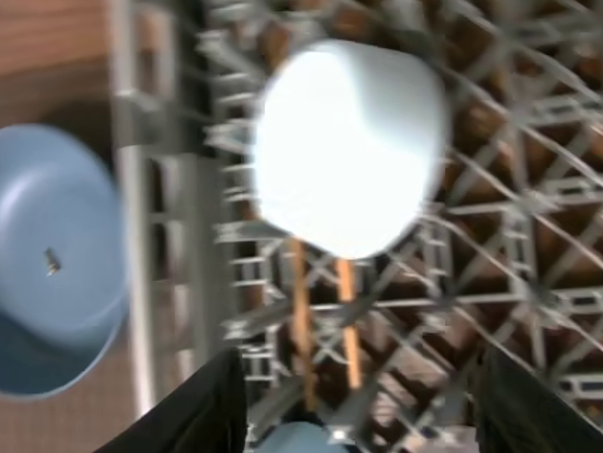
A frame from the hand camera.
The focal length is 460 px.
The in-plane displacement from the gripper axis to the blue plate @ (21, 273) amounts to 288 millimeters left and 137 millimeters down.
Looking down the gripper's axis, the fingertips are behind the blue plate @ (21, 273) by 264 millimeters.
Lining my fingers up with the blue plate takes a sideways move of 288 millimeters left.
